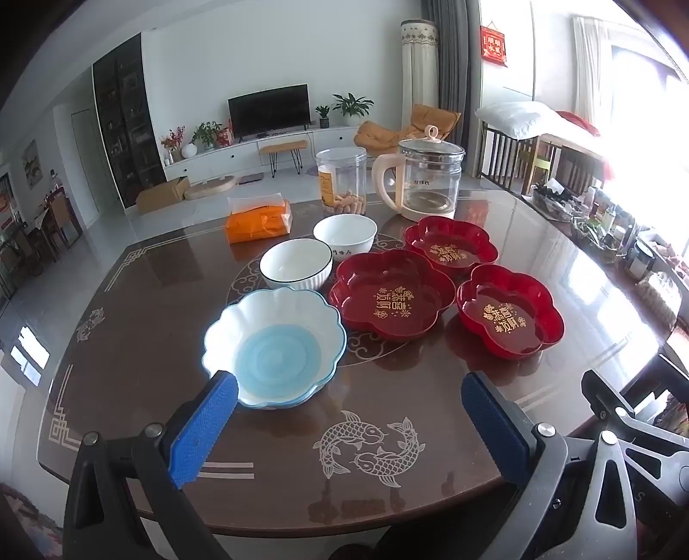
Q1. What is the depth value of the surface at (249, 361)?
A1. About 32.3 cm.

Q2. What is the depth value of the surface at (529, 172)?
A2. About 156.7 cm.

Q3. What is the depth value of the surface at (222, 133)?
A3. About 222.7 cm.

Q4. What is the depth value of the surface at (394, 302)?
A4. About 39.6 cm.

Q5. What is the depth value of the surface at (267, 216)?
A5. About 54.3 cm.

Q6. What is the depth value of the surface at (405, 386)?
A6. About 30.1 cm.

